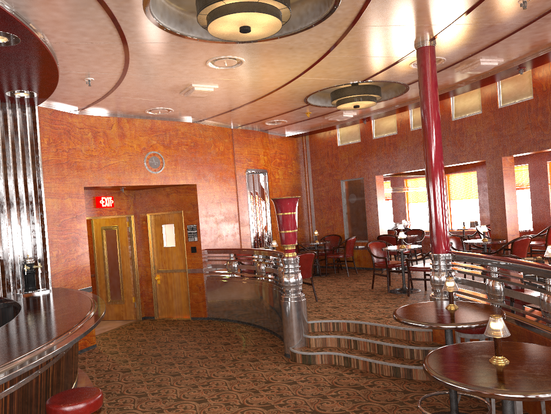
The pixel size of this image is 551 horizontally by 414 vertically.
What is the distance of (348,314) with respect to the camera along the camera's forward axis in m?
6.42

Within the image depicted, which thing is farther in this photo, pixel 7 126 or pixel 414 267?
pixel 414 267

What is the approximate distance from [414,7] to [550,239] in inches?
262

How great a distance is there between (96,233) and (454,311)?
24.1 ft

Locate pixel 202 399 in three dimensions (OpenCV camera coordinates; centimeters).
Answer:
(-75, 190, 488)

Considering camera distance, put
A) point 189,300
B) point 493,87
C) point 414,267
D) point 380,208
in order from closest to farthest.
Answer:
point 414,267 → point 493,87 → point 189,300 → point 380,208

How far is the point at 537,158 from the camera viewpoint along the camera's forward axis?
10.1 meters

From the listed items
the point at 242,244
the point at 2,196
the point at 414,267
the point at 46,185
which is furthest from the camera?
the point at 242,244

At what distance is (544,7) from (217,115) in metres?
5.23

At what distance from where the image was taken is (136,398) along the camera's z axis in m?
5.04

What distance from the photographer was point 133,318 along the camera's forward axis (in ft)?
29.7

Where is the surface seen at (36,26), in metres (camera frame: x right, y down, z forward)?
(-2.07, -1.61, 4.12)

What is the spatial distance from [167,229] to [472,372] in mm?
7193

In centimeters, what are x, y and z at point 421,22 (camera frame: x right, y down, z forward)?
(144, -188, 471)

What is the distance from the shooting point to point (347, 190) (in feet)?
35.9

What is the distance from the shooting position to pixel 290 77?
249 inches

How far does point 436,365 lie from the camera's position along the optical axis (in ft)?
8.50

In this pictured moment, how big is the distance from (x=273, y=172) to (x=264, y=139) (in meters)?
0.78

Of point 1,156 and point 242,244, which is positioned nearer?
point 1,156

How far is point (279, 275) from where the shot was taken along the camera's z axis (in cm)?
690

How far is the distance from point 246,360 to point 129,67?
3.80 m

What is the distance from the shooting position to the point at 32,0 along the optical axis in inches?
144

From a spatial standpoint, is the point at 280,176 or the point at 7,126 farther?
the point at 280,176
